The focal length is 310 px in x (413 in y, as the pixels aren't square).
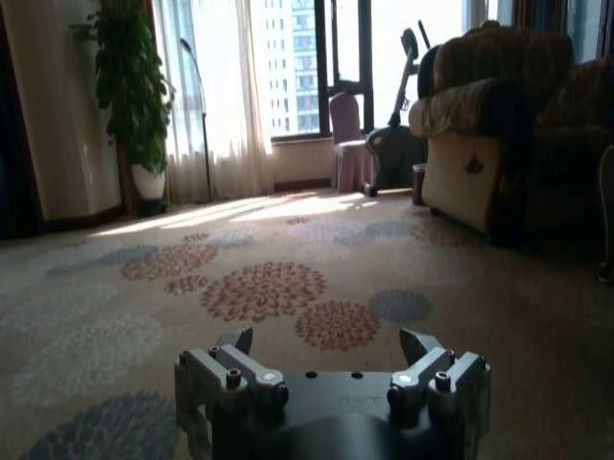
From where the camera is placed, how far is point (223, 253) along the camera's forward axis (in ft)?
6.362

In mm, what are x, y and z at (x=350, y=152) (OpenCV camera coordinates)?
(454, -686, 3577)

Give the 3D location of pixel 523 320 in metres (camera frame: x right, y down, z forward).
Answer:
(0.721, 0.225, 1.049)

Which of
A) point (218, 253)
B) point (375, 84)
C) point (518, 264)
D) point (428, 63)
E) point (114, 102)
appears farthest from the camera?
point (375, 84)

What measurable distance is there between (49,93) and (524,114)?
368.5 cm

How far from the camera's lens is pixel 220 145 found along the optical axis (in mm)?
3850

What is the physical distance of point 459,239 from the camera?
1848 mm

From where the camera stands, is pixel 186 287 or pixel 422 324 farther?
pixel 186 287

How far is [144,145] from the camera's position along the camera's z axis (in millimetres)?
3076

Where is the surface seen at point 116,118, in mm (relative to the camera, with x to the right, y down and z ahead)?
(-1952, -860, 3109)

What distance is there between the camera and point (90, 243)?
243.4 centimetres

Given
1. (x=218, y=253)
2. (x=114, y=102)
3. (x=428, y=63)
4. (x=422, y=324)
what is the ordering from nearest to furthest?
(x=422, y=324) → (x=218, y=253) → (x=428, y=63) → (x=114, y=102)

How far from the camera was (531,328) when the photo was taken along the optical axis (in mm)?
1009

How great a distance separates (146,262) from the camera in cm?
190.4

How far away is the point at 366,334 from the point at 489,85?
3.796ft

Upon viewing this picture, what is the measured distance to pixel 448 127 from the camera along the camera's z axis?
1.789 metres

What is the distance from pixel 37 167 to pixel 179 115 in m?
1.450

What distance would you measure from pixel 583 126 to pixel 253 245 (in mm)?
1951

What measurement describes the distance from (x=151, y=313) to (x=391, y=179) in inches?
103.88

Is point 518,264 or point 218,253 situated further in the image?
point 218,253

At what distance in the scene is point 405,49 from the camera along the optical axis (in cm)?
334.3

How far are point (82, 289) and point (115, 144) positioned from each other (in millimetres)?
2338

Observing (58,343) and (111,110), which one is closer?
(58,343)
